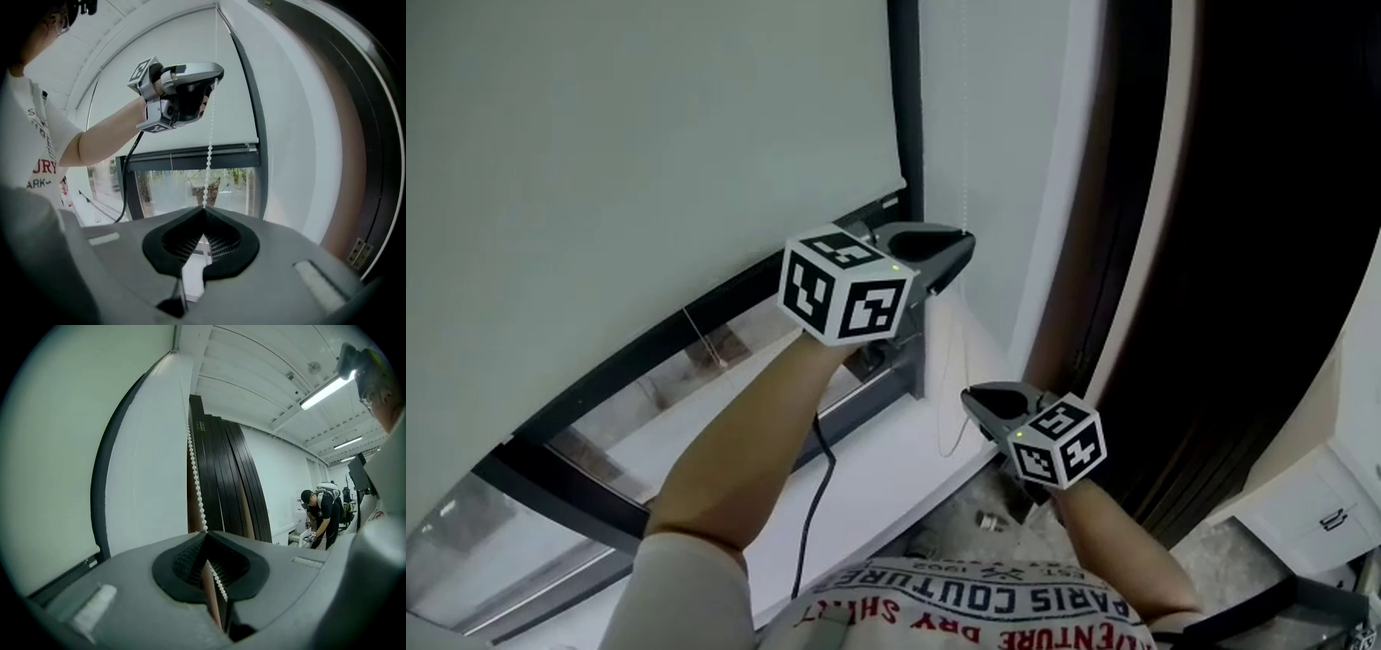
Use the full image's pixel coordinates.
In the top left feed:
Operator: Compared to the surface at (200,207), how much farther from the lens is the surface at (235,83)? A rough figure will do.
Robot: 27 centimeters.
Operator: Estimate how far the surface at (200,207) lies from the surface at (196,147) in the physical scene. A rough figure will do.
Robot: 38 centimeters.
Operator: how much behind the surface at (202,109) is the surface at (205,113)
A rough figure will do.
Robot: 23 centimeters.
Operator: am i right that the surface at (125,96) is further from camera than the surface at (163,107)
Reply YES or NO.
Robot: YES.
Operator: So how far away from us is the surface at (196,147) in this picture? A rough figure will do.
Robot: 46 centimeters.
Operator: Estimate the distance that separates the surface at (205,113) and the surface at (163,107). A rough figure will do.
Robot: 30 centimeters.
